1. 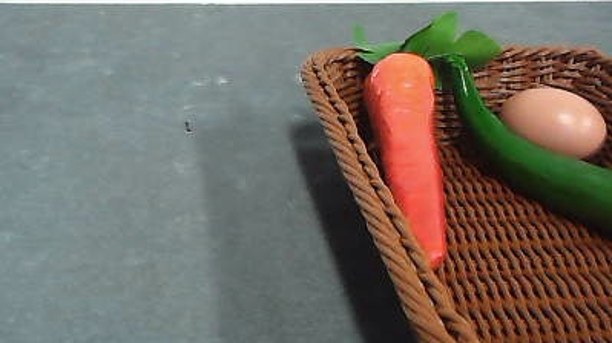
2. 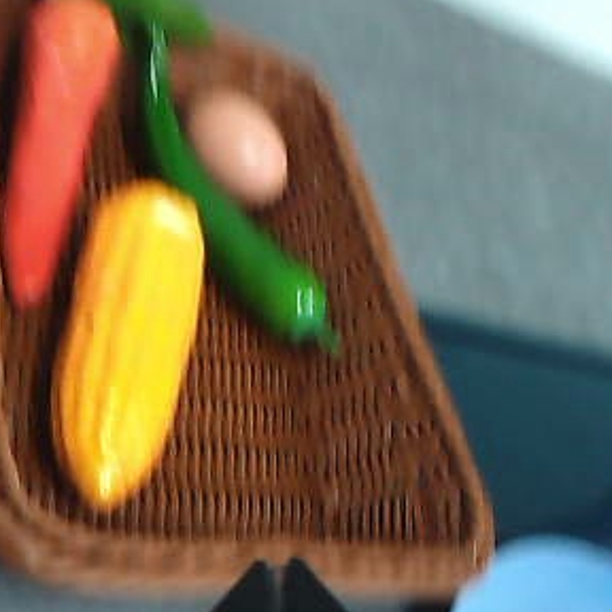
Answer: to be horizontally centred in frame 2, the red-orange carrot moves right.
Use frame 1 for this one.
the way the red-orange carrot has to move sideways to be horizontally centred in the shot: left.
